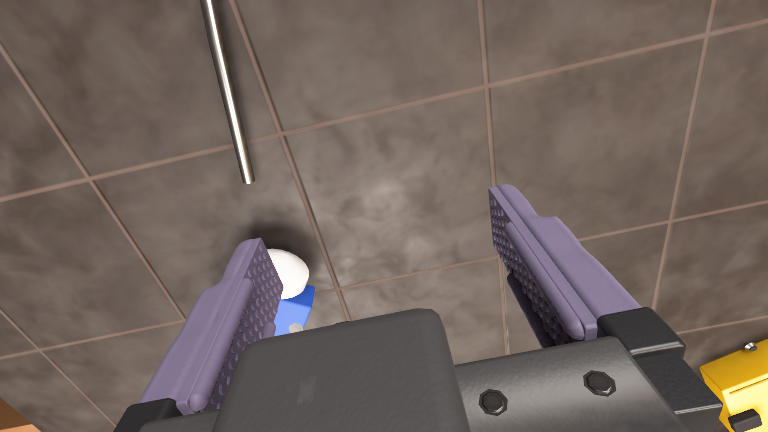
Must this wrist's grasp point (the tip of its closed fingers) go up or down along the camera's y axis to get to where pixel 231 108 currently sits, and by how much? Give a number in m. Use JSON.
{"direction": "up", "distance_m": 0.087}

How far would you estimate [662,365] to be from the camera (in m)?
0.07

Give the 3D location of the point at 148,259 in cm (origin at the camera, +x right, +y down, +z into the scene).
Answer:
(-21.4, 4.0, 33.5)

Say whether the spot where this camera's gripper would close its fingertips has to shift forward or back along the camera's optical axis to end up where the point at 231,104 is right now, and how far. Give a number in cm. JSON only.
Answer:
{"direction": "forward", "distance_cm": 10.2}

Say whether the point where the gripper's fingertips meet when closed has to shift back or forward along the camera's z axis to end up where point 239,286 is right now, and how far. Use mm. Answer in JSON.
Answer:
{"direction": "back", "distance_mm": 31}

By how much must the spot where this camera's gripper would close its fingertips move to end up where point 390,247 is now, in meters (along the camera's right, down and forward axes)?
(0.008, 0.019, 0.184)

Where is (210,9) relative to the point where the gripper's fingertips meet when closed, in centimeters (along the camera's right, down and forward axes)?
(-10.7, -14.0, 7.3)

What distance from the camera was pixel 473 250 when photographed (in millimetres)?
348

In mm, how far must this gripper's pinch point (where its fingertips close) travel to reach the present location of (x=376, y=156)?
151

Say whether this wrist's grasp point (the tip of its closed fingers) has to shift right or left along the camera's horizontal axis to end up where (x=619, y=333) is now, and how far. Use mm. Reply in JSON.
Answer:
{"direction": "right", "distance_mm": 51}

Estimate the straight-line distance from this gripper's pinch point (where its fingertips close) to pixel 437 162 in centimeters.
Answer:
16.1

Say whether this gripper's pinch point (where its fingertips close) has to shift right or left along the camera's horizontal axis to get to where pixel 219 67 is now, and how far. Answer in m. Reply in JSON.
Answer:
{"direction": "left", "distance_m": 0.108}

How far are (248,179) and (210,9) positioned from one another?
11.7cm

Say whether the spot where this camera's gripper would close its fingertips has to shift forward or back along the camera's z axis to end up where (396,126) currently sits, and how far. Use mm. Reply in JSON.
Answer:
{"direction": "forward", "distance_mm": 128}

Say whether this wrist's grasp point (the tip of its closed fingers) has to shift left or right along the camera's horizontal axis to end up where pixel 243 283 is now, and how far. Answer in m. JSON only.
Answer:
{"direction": "left", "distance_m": 0.047}

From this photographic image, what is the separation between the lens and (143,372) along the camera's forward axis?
0.41 meters

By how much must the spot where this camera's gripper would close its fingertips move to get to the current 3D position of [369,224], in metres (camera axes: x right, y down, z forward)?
(-0.011, -0.003, 0.170)

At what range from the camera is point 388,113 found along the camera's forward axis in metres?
0.28
